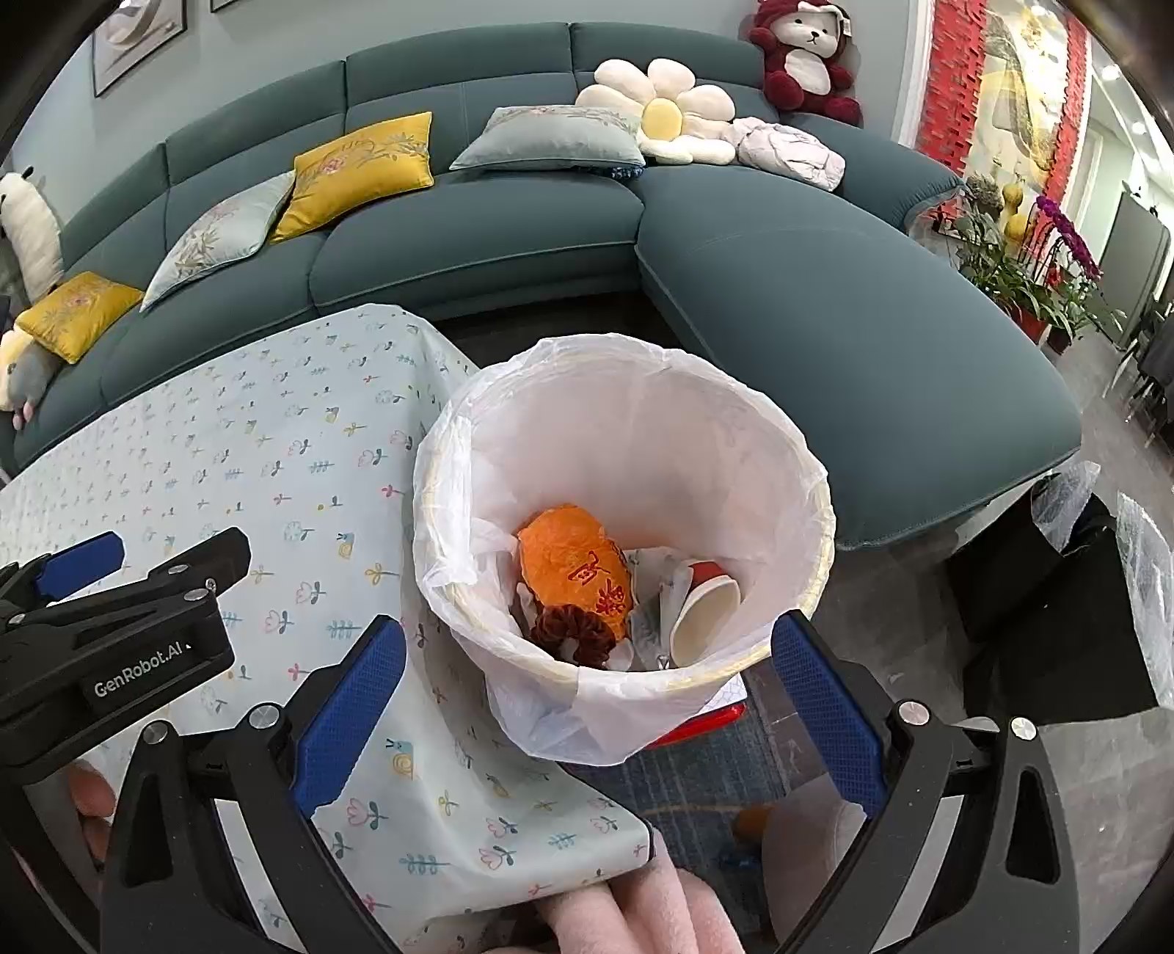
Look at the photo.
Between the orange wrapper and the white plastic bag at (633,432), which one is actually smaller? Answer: The orange wrapper.
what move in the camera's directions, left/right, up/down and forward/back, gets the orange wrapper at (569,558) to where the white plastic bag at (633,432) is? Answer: Right by 5.5 centimetres; up by 10.7 centimetres; back by 2.3 centimetres.
